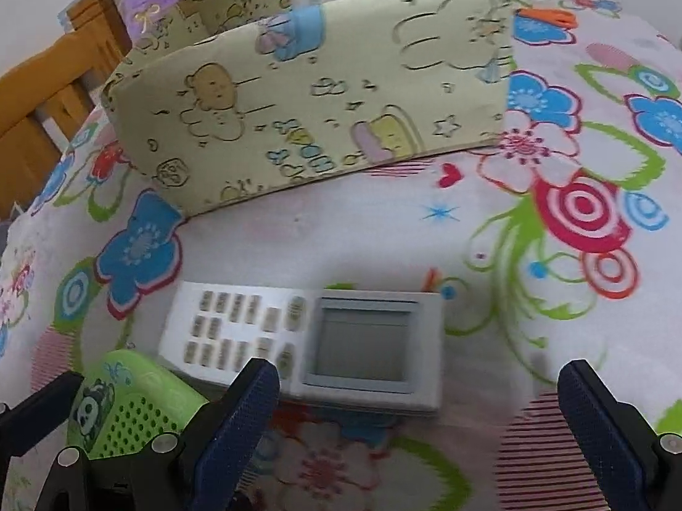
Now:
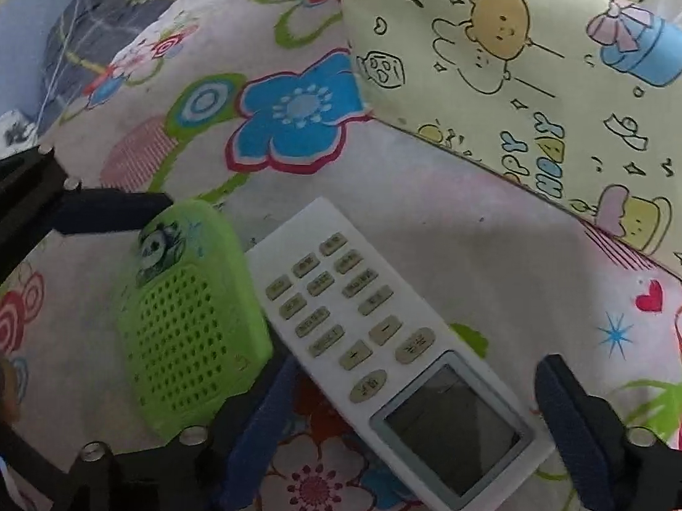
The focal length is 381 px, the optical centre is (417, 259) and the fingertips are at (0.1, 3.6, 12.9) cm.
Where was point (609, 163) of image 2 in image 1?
[337, 115]
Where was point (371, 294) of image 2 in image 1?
[248, 307]
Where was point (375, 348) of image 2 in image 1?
[272, 335]
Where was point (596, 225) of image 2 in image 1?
[374, 165]
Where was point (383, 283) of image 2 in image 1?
[250, 296]
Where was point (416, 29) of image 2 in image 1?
[174, 130]
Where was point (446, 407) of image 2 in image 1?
[350, 334]
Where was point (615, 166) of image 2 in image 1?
[342, 114]
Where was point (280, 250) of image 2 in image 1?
[177, 331]
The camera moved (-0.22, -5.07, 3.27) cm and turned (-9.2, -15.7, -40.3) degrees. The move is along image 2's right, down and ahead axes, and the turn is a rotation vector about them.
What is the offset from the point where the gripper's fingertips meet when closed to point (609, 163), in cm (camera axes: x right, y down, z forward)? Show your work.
Same point in image 1: (337, 115)
Lens distortion: noticeable, but triangulation still works here
Corrected for the turn = (337, 115) rotated by (9.2, 15.7, 40.3) degrees = (578, 58)
Disparity in y = 58 - 163 = -105 px
Pixels from centre = 58 - 259 = -201 px
Depth = (focal length * move down - pixels from centre * move ahead) / disparity = (381 * (-5.07) - (-201) * 3.27) / (-105) = (-1931.67 - (-657.27)) / (-105) = -1274.4 / (-105) = 12.1 cm
Right of the camera ~ 6.9 cm
Down from the camera ~ -3.5 cm
Offset = (right, down, depth) - fingertips = (6.9, -3.5, 12.1) - (0.1, 3.6, 12.9) = (6.8, -7.1, -0.8) cm
Between the fingers? no
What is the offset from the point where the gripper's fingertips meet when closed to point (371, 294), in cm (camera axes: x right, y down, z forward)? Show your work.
Same point in image 1: (248, 307)
Lens distortion: small
Corrected for the turn = (248, 307) rotated by (9.2, 15.7, 40.3) degrees = (382, 170)
Disparity in y = 170 - 294 = -124 px
Pixels from centre = 170 - 259 = -89 px
Depth = (focal length * move down - pixels from centre * move ahead) / disparity = (381 * (-5.07) - (-89) * 3.27) / (-124) = (-1931.67 - (-291.03)) / (-124) = -1640.64 / (-124) = 13.2 cm
Right of the camera = (x - centre x) * depth / focal length = (371 - 417) * 13.2 / 381 = -1.6 cm
Down from the camera = (y - centre y) * depth / focal length = (294 - 259) * 13.2 / 381 = 1.2 cm
Offset = (right, down, depth) - fingertips = (-1.6, 1.2, 13.2) - (0.1, 3.6, 12.9) = (-1.7, -2.4, 0.3) cm
Between the fingers? no
